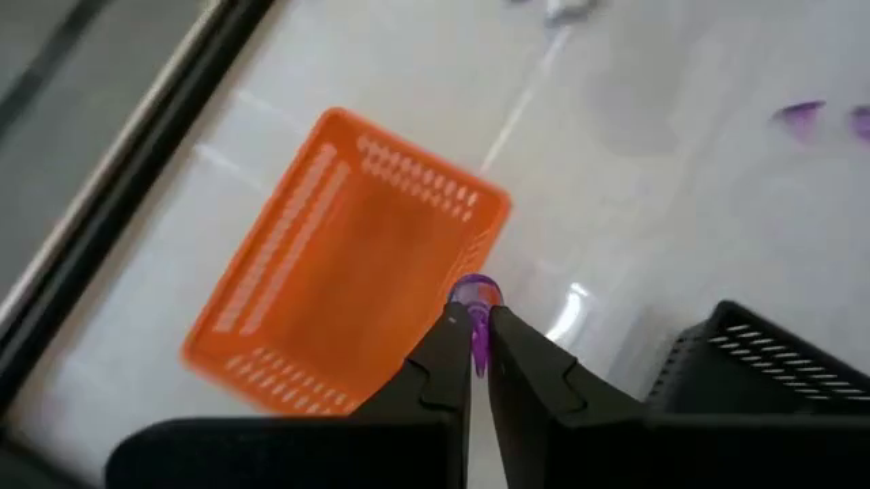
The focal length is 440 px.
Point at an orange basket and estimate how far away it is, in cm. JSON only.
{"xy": [378, 224], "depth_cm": 28.3}
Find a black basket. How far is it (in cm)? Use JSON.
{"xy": [741, 367], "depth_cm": 26.4}
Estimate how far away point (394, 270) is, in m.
0.28
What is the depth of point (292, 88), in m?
0.30
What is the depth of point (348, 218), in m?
0.28
